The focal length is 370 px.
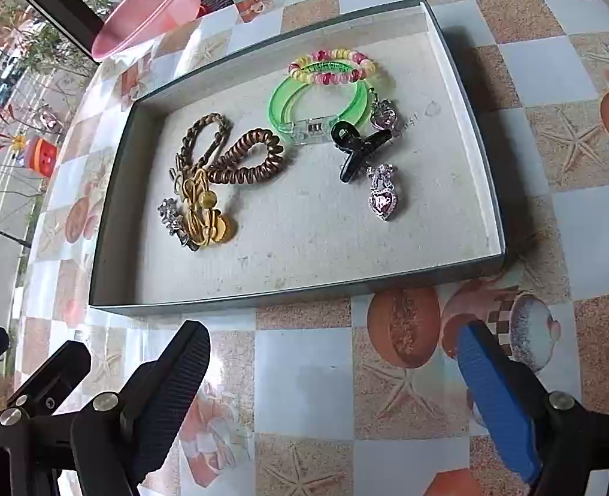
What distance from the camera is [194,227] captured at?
0.269 m

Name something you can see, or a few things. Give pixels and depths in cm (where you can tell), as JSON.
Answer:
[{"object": "pink basin", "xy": [151, 9]}, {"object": "green bangle", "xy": [324, 102]}, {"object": "shallow grey tray", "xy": [235, 303], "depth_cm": 21.6}, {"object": "brown coil tie", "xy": [253, 162]}, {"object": "yellow cord charm", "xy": [205, 216]}, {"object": "heart rhinestone clip", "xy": [382, 195], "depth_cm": 21.6}]

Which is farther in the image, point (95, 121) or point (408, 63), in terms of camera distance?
point (95, 121)

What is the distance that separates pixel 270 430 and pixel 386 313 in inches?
4.01

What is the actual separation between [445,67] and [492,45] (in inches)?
2.21

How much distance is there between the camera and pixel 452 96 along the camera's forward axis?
0.221 metres

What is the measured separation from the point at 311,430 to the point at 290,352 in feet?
0.161

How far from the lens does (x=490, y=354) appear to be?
0.090m

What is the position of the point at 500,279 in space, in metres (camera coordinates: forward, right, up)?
(0.182, 0.107, -0.018)

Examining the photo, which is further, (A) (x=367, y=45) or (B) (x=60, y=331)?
(B) (x=60, y=331)

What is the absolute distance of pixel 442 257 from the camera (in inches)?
7.77

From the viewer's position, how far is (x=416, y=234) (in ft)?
0.679

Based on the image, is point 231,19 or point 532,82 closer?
point 532,82

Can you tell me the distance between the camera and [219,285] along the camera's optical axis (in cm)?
25.1

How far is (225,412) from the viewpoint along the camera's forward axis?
0.223 metres

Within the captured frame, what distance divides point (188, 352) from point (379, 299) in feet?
0.425

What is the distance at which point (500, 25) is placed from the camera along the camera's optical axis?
8.97 inches

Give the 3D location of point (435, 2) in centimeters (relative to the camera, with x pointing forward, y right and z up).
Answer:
(26.3, 11.5, 22.1)
